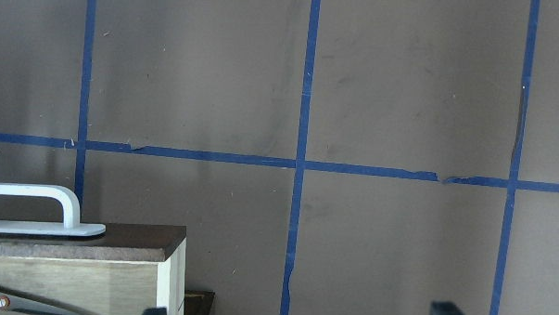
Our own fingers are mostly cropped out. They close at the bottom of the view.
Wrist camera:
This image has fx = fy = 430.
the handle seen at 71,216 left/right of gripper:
left
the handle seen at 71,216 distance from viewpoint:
363 mm
